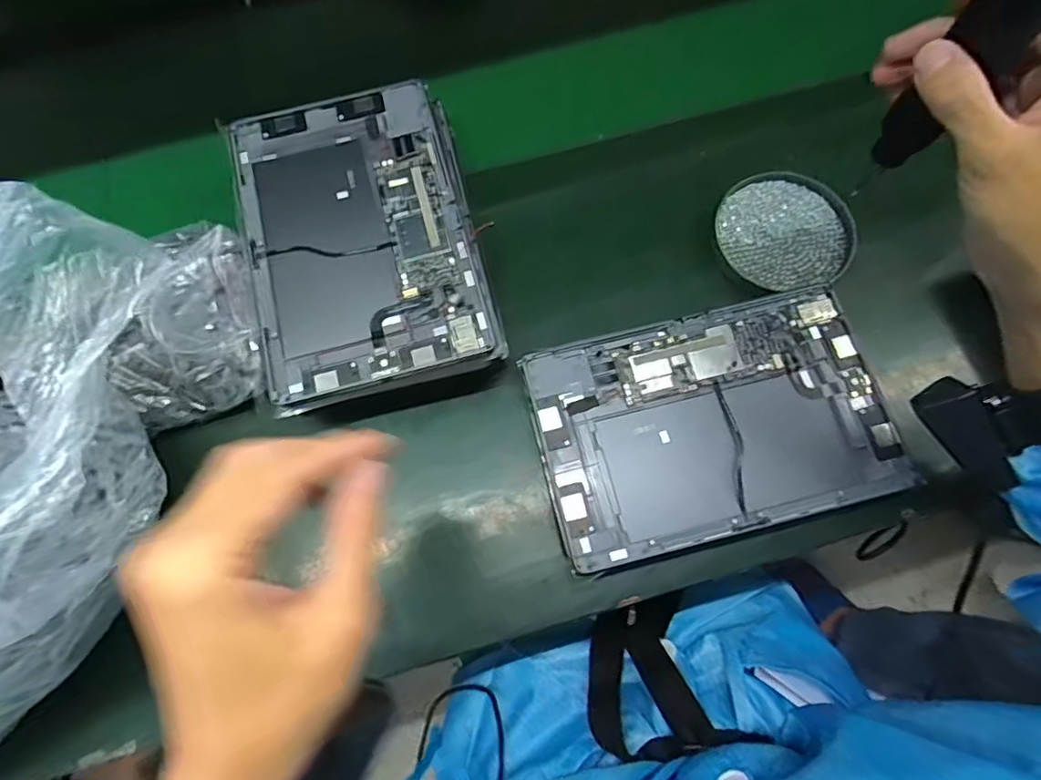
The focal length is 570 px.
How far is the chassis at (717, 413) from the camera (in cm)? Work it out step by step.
Opposite edges: (545, 467), (876, 380)
Physical size ≈ 27.3 cm
Apparent size = √((876 − 545)² + (467 − 380)²) = 342 px
Depth = focal length × physical size / apparent size = 570 × 27.3 / 342 = 45.5 cm
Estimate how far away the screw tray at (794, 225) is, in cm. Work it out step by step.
Opposite edges: (714, 233), (857, 233)
Physical size ≈ 14.0 cm
Apparent size = 857 − 714 = 143 px
Depth = focal length × physical size / apparent size = 570 × 14.0 / 143 = 55.8 cm
